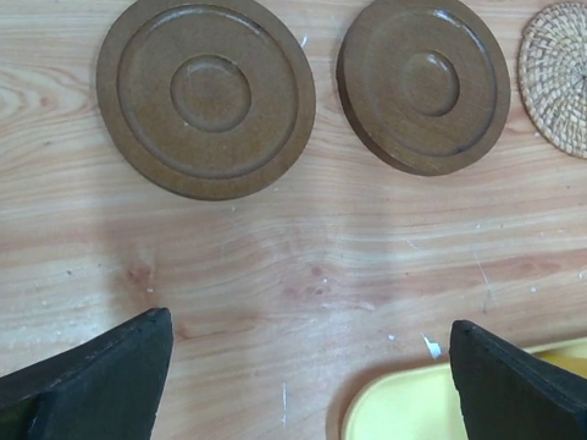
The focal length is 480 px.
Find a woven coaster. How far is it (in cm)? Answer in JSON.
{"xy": [581, 70], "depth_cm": 31.6}
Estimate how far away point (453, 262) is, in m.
0.288
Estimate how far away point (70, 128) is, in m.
0.230
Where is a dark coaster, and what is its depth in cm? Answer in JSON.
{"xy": [208, 86], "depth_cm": 24.4}
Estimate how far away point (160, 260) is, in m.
0.239
